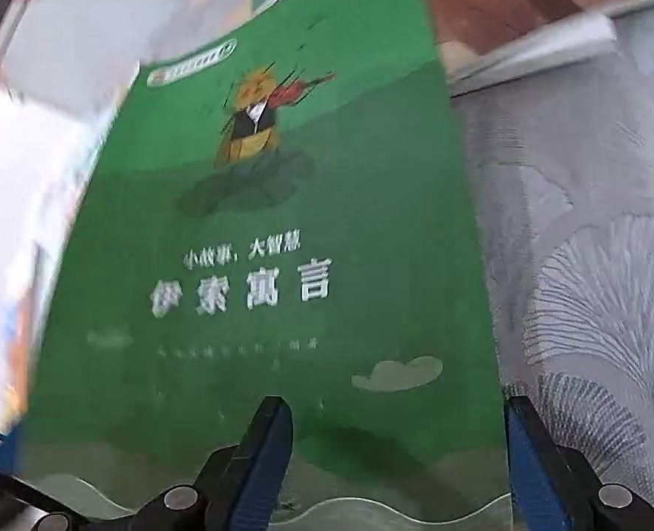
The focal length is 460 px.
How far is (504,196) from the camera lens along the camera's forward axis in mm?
124

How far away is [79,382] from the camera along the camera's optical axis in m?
0.148

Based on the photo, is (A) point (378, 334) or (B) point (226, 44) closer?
(A) point (378, 334)

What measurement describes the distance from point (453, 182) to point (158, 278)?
0.104 metres

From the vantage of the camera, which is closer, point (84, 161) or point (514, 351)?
point (514, 351)

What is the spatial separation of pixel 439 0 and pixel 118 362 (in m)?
0.170

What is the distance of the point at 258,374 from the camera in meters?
0.128

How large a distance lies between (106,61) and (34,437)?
0.557 metres

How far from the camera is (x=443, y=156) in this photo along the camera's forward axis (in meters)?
0.123

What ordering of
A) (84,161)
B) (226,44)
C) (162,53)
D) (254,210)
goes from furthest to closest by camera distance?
1. (84,161)
2. (162,53)
3. (226,44)
4. (254,210)

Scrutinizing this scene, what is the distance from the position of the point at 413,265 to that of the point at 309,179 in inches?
1.84

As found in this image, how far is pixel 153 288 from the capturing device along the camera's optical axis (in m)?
0.154

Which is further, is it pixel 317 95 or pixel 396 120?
pixel 317 95

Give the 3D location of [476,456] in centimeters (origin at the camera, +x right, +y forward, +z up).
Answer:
(3.5, 9.8, -4.6)

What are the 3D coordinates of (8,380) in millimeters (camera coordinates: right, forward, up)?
(-458, 518, -151)

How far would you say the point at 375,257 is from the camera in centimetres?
12.4

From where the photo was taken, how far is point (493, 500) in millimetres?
94

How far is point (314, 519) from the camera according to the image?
11.0cm

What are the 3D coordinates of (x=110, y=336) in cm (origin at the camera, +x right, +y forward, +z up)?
(-7.9, 15.2, -2.4)

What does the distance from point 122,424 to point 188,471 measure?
31 mm

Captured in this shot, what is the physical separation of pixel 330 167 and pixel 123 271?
0.087 metres

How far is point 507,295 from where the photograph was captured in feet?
0.380

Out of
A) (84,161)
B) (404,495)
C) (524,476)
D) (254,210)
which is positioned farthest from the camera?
(84,161)
